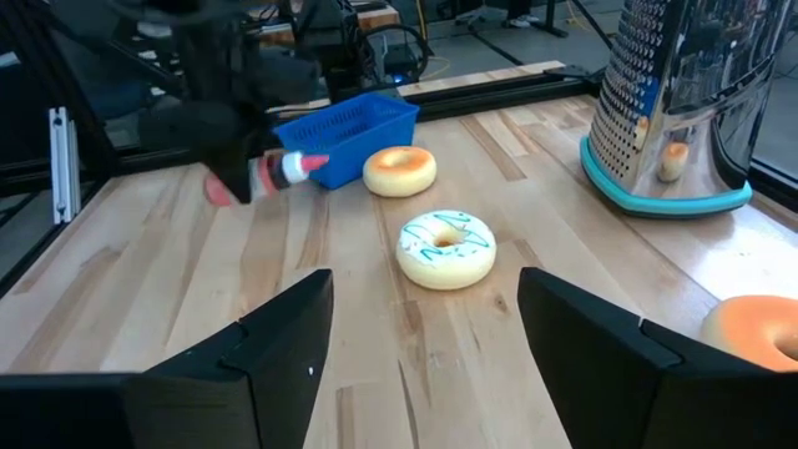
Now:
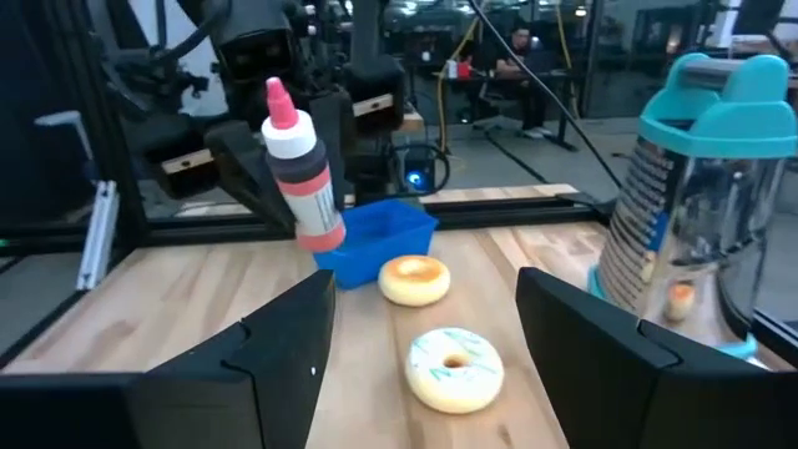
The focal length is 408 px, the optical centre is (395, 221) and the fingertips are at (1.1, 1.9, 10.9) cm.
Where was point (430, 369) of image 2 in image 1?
[421, 251]
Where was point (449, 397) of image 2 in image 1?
[442, 275]
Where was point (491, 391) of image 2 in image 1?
[484, 264]
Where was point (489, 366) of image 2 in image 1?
[481, 240]
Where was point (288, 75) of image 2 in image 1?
out of view
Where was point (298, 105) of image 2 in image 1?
out of view
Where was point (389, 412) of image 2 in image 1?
[385, 296]
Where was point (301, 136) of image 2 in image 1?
out of view
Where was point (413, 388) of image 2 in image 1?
[406, 271]
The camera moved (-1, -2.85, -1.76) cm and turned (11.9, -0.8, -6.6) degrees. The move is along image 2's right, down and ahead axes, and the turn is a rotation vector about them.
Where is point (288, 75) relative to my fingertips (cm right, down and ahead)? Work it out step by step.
In image 1: out of view, so can't triangulate
Depth ≈ 27.9 cm
Right of the camera = (x - centre x) * depth / focal length = (288 - 395) * 27.9 / 408 = -7.3 cm
Down from the camera = (y - centre y) * depth / focal length = (75 - 221) * 27.9 / 408 = -10.0 cm
From the fingertips = (right, down, depth) - fingertips = (-7.3, -10.0, 27.9) - (1.1, 1.9, 10.9) = (-8.4, -11.9, 17.0) cm
Between the fingers? no
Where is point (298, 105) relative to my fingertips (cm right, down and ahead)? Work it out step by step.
In image 1: out of view, so can't triangulate
Depth ≈ 28.3 cm
Right of the camera = (x - centre x) * depth / focal length = (298 - 395) * 28.3 / 408 = -6.7 cm
Down from the camera = (y - centre y) * depth / focal length = (105 - 221) * 28.3 / 408 = -8.0 cm
From the fingertips = (right, down, depth) - fingertips = (-6.7, -8.0, 28.3) - (1.1, 1.9, 10.9) = (-7.8, -9.9, 17.4) cm
Between the fingers? no
